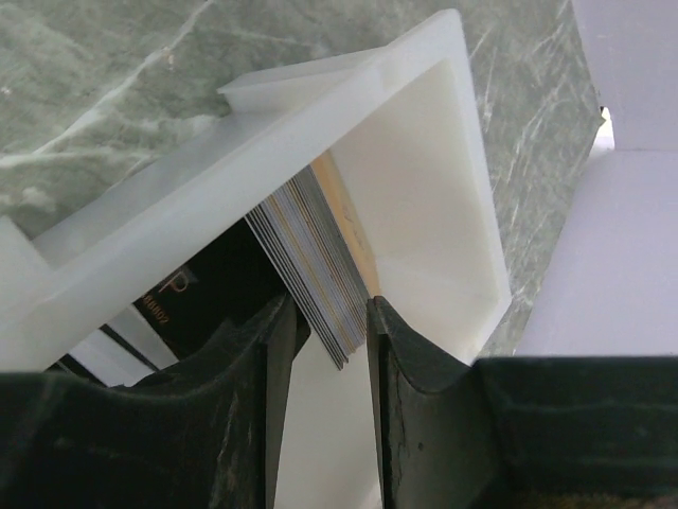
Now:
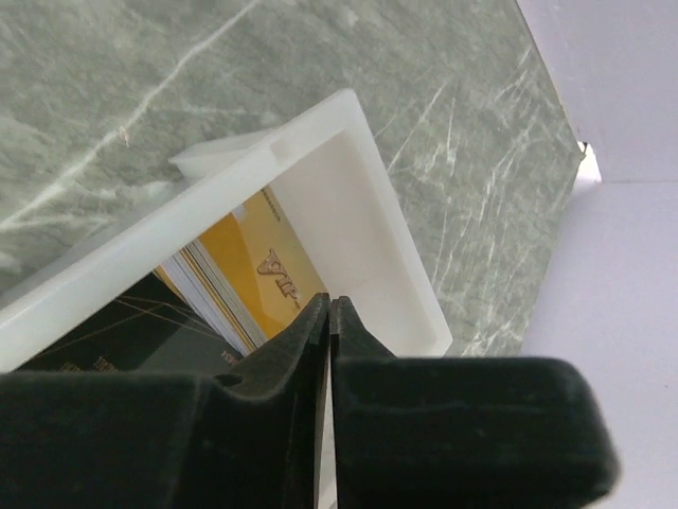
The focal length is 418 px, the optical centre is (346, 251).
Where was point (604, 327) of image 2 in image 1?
[611, 294]
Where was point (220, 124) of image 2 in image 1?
[270, 53]
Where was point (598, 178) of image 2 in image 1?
[611, 145]
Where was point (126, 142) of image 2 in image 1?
[171, 66]
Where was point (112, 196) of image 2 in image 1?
[155, 129]
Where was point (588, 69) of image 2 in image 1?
[623, 26]
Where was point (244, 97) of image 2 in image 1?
[295, 24]
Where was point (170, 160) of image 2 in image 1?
[218, 90]
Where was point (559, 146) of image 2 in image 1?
[583, 109]
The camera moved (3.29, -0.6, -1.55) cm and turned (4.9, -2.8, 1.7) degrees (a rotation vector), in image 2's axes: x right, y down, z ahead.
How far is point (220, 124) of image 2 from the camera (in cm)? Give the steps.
Same point in image 1: (270, 53)
Lens distortion: small
Corrected for the turn = (270, 53) rotated by (-4.9, 2.8, -1.7) degrees = (288, 98)
Parallax in x = 288 − 220 = 68 px
Pixels from centre = 288 − 346 = -58 px
Depth = (focal length × move right − pixels from centre × move ahead) ÷ parallax = (418 × 3.29 − (-58) × (-1.55)) ÷ 68 = (1375.22 − 89.9) ÷ 68 = 1285.32 ÷ 68 = 18.9 cm
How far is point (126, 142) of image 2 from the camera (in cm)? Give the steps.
Same point in image 1: (171, 66)
Lens distortion: small
Corrected for the turn = (171, 66) rotated by (-4.9, 2.8, -1.7) degrees = (195, 115)
Parallax in x = 195 − 126 = 69 px
Pixels from centre = 195 − 346 = -151 px
Depth = (focal length × move right − pixels from centre × move ahead) ÷ parallax = (418 × 3.29 − (-151) × (-1.55)) ÷ 69 = (1375.22 − 234.05) ÷ 69 = 1141.17 ÷ 69 = 16.5 cm
